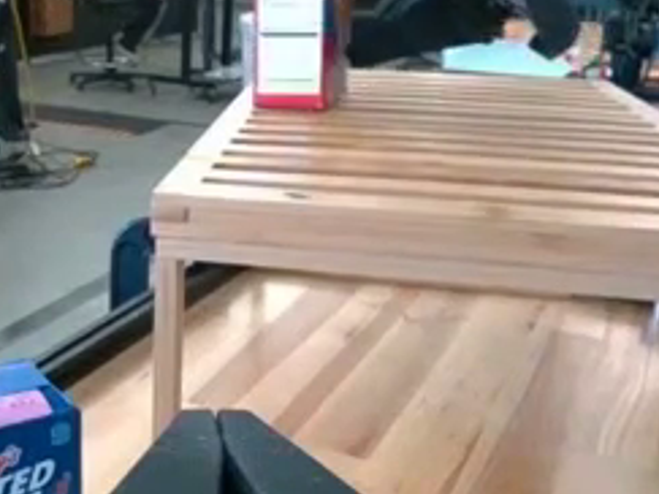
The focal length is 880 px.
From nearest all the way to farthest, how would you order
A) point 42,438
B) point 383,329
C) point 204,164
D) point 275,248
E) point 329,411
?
1. point 42,438
2. point 275,248
3. point 204,164
4. point 329,411
5. point 383,329

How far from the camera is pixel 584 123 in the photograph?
1.704ft

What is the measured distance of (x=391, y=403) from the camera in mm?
548

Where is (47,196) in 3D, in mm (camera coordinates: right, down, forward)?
(-1293, -237, 3901)

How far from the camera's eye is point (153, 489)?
7.8 centimetres

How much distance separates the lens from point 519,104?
570 mm

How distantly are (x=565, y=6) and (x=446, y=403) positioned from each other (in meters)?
0.23

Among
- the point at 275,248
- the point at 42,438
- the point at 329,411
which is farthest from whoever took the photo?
the point at 329,411

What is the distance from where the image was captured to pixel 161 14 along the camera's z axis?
6010 mm

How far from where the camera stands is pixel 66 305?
2.79m

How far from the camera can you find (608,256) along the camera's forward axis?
0.33 metres

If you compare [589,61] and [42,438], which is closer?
[42,438]

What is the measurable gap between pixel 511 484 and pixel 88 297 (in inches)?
101.31

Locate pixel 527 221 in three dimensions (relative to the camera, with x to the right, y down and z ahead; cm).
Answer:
(6.7, -0.9, 33.3)

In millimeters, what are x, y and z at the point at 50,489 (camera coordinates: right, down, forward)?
(-90, 79, 270)

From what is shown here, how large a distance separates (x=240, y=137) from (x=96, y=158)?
4.35 meters

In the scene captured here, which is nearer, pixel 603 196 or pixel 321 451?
pixel 603 196

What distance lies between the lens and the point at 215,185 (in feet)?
1.15

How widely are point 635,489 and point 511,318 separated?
8.86 inches

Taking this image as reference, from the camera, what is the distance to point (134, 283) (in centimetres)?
70.1

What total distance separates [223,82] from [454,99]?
236.53 inches

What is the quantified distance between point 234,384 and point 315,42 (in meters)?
0.21

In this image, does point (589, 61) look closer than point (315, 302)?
No
